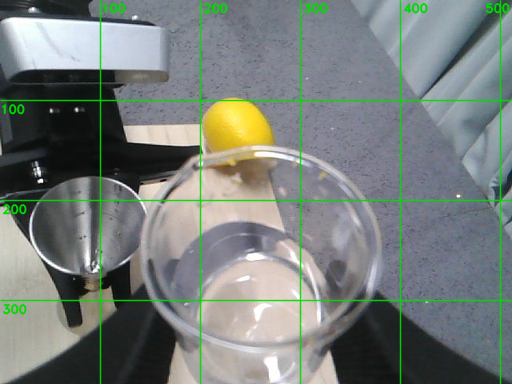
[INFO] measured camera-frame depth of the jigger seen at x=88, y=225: 184 mm
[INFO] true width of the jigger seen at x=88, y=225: 47 mm
